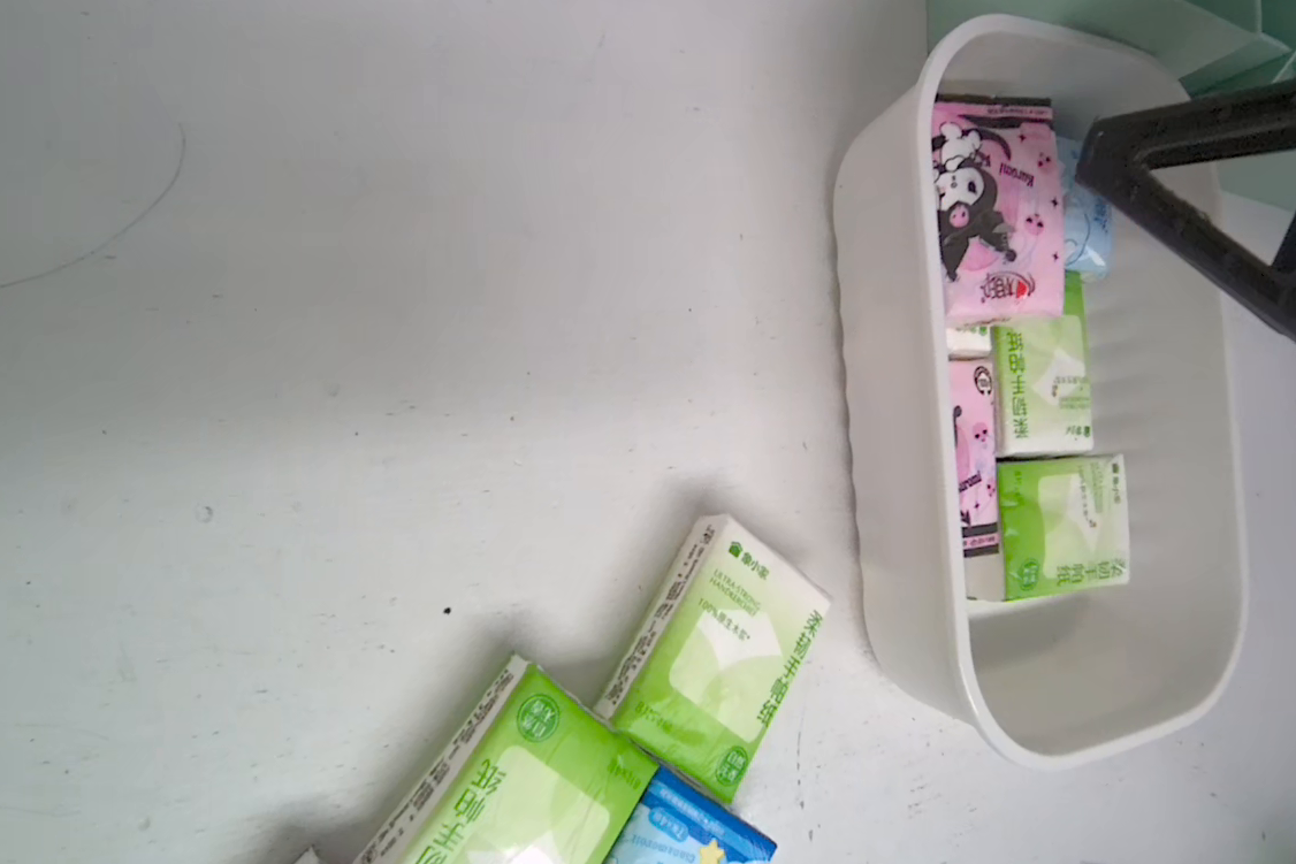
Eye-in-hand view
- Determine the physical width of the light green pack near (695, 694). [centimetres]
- Around 5.3 cm
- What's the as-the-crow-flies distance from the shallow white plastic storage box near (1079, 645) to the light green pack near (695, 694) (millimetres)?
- Around 205 mm
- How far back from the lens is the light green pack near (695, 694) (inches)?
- Around 9.7 in
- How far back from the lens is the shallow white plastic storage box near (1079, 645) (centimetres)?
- Around 35.2 cm
